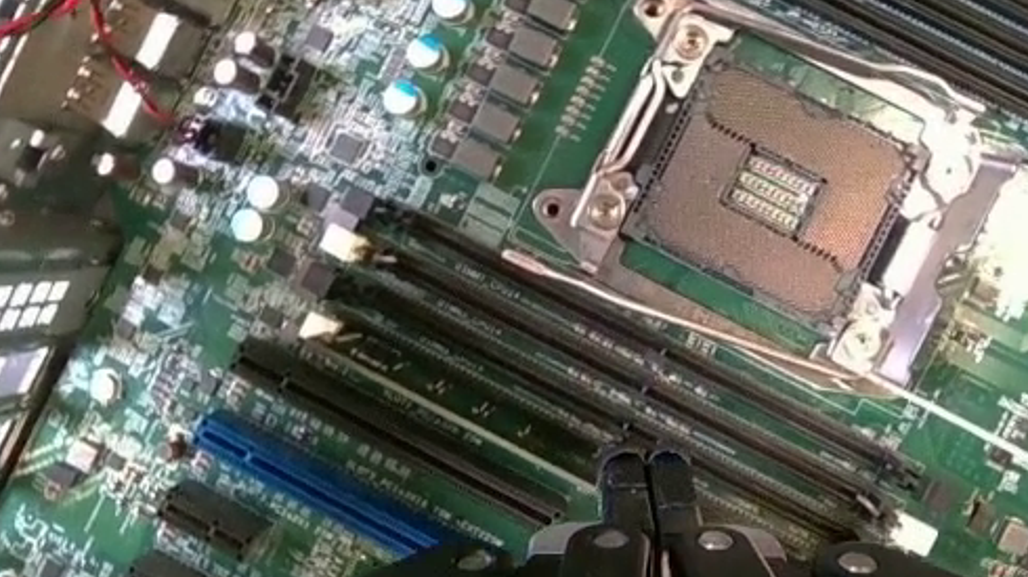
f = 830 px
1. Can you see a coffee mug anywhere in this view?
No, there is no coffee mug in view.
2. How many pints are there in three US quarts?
There are six US pints in three US quarts.
3. Grasp planning: width of the empty CPU socket at pixel (775, 179)?
2.3 in
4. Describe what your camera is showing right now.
My dark gripper is at the bottom of the view, over a green computer motherboard with a processor socket, long dark slots, a blue slot and many small components.
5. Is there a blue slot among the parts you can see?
Yes, there is a long blue slot towards the lower left.
